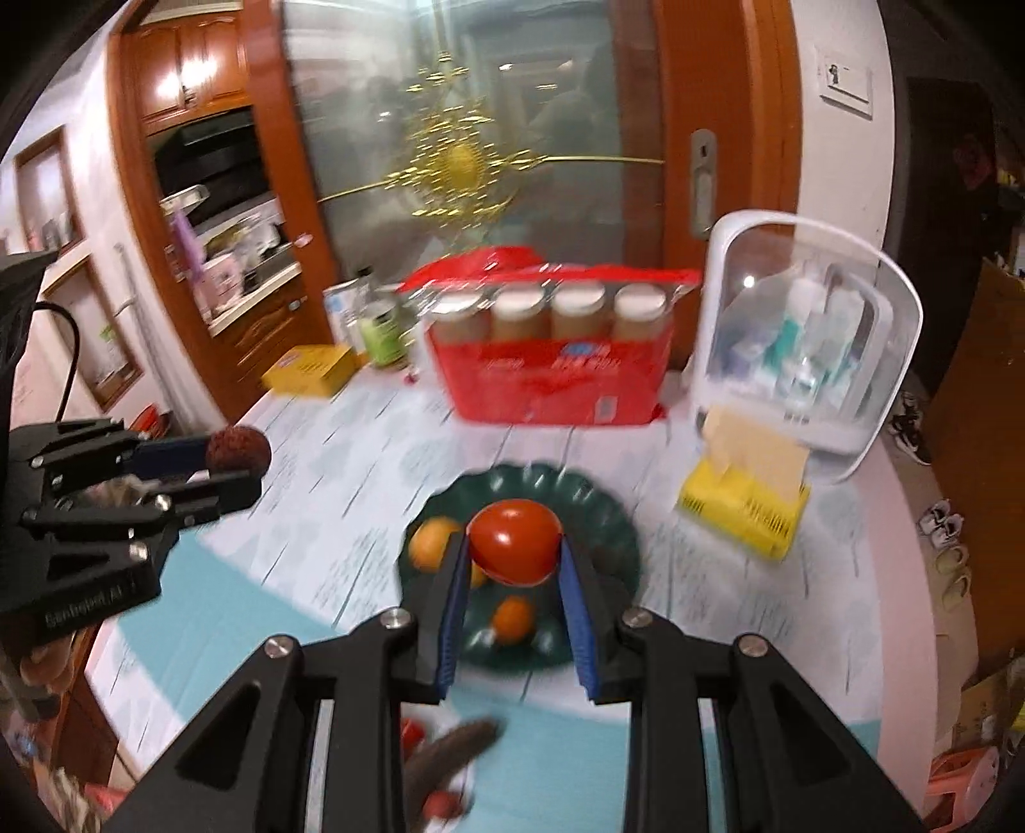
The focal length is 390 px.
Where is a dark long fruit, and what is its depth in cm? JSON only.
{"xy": [439, 758], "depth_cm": 22.7}
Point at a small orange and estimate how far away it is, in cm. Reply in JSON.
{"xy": [514, 617], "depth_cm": 30.6}
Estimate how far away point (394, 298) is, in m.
0.609
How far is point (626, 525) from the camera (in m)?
0.374
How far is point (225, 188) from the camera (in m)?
1.238
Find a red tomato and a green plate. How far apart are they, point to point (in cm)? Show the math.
Red tomato: at (514, 536), depth ≈ 10.9 cm
Green plate: at (596, 521), depth ≈ 39.6 cm
Gap in the image plane ≈ 10.3 cm
Depth gap = 39.6 − 10.9 = 28.7 cm
Straight-line distance = √(gap in the image plane² + depth gap²) = √(10.3² + 28.7²) = 30.5 cm
